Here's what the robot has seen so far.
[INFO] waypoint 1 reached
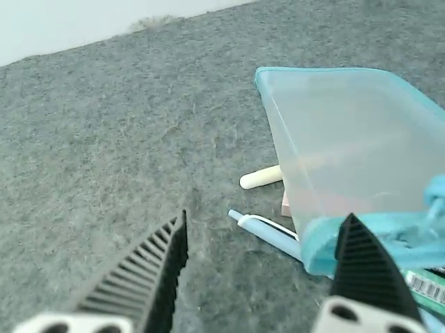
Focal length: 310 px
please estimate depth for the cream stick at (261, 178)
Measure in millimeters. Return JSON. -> {"estimate_mm": 229}
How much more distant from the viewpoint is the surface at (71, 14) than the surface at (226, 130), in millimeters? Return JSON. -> {"estimate_mm": 78}
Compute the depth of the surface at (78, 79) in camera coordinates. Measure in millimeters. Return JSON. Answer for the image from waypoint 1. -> {"estimate_mm": 332}
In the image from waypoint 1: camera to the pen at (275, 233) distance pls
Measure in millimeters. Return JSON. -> {"estimate_mm": 202}
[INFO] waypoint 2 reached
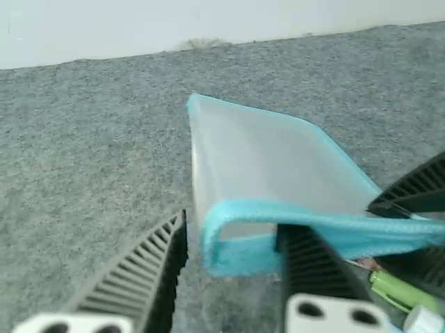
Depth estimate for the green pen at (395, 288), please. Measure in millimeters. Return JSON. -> {"estimate_mm": 191}
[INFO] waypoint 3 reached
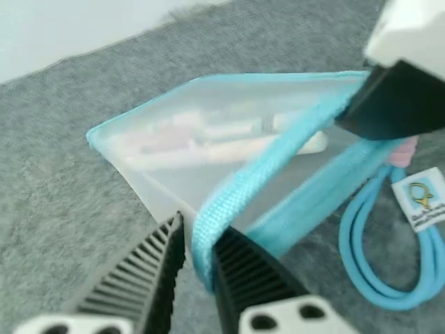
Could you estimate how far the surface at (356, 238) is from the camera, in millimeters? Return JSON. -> {"estimate_mm": 174}
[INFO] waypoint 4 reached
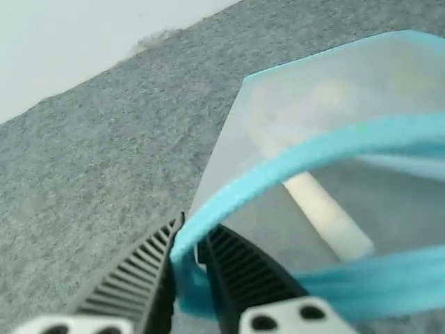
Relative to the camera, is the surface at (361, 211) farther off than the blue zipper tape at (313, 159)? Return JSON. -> {"estimate": true}
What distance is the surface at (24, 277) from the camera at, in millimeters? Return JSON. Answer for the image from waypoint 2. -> {"estimate_mm": 206}
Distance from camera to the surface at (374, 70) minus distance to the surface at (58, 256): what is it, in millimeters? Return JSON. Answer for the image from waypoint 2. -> {"estimate_mm": 128}
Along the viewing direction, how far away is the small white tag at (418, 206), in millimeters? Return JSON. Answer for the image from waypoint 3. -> {"estimate_mm": 179}
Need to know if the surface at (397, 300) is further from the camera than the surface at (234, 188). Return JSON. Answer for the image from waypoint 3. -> {"estimate": true}
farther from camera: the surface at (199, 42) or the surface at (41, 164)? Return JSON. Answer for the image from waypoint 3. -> {"estimate": "surface at (199, 42)"}
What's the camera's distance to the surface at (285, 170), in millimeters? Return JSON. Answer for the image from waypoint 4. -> {"estimate_mm": 86}
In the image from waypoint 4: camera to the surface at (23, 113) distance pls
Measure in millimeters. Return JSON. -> {"estimate_mm": 375}
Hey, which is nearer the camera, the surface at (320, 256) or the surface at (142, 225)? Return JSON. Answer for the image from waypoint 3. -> {"estimate": "surface at (320, 256)"}
